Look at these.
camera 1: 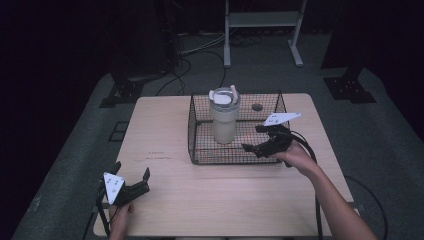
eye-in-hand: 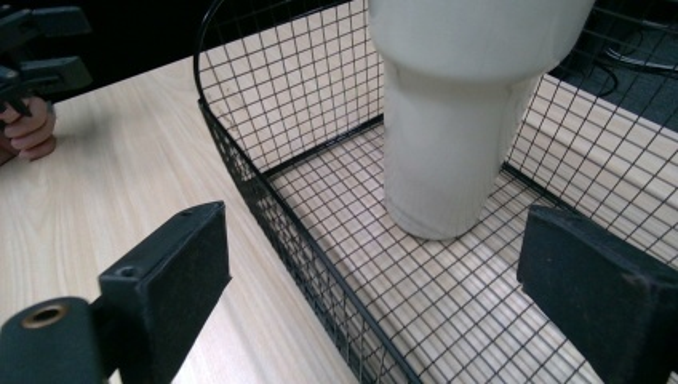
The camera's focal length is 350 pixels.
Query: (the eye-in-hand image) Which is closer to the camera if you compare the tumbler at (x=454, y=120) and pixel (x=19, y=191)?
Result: tumbler at (x=454, y=120)
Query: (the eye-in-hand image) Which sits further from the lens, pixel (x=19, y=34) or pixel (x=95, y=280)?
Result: pixel (x=19, y=34)
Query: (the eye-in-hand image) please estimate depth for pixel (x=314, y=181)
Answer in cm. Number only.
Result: 31.6
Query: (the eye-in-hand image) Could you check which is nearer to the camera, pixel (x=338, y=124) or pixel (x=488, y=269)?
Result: pixel (x=488, y=269)
